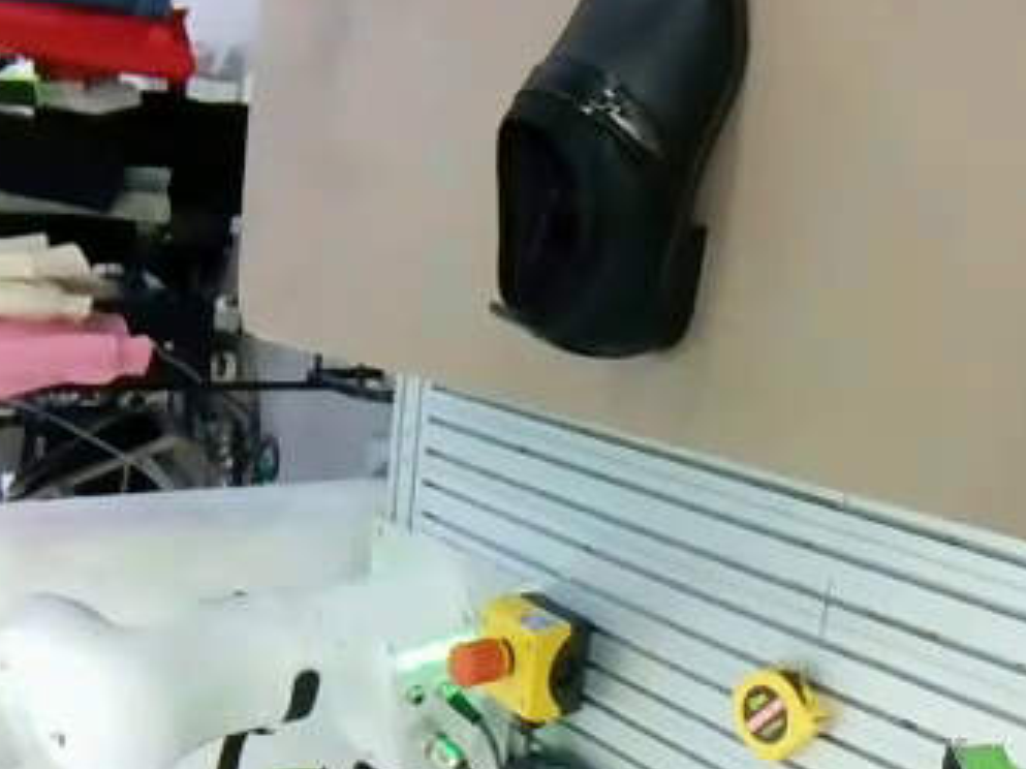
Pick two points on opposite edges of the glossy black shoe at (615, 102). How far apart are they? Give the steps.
True span ≈ 10.0 cm
Endpoints: (525, 83), (719, 124)
Apparent span = √((719 - 525)² + (124 - 83)²) = 198 px
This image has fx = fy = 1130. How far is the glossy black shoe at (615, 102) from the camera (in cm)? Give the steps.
Depth = focal length × true span / apparent span = 1130 × 10.0 / 198 = 57.1 cm
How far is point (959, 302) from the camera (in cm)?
48.0
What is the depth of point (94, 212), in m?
1.666
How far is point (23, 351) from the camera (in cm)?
164.4
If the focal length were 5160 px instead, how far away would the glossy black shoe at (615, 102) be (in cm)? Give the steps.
Depth = focal length × true span / apparent span = 5160 × 10.0 / 198 = 260.6 cm
